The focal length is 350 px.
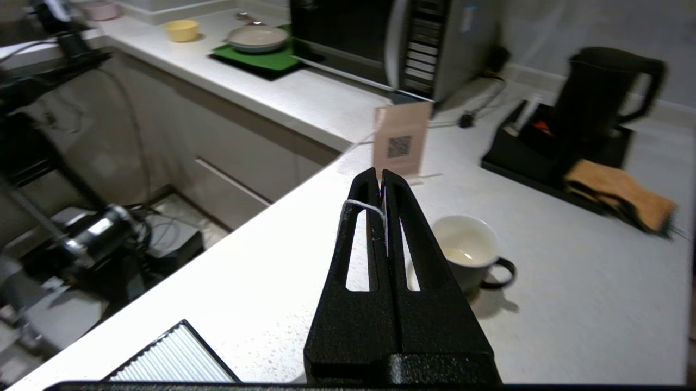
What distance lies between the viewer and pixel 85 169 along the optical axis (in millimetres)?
1472

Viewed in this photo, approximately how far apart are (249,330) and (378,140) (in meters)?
0.356

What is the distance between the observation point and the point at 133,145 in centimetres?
159.1

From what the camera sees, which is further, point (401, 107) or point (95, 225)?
point (95, 225)

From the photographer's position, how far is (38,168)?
103.4 cm

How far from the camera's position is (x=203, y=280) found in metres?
0.497

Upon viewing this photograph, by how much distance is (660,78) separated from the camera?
0.687 metres

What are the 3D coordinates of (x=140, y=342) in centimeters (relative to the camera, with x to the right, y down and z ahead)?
(-25.3, 17.0, 42.7)

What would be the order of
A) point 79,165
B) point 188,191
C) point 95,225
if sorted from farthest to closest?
point 188,191 → point 79,165 → point 95,225

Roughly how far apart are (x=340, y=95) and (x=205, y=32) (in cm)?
71.7

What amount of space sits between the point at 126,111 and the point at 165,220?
51.6 cm

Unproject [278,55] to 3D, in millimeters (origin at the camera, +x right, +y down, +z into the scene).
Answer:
(-222, -459, 1103)

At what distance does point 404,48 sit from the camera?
2.672ft

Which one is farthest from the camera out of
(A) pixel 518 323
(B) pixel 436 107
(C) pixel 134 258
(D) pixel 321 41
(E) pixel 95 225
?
(C) pixel 134 258

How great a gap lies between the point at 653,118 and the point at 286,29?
3.723 ft

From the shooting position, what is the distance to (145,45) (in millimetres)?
1209

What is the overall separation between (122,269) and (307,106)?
0.920 meters

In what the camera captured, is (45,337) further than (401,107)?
Yes

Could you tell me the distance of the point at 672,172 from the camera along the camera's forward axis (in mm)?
723

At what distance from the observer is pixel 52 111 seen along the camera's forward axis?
127.8 centimetres

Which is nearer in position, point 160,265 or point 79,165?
point 160,265

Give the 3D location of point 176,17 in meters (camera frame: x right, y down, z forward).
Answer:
(-0.690, -0.738, 1.404)

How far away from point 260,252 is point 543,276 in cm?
42.5
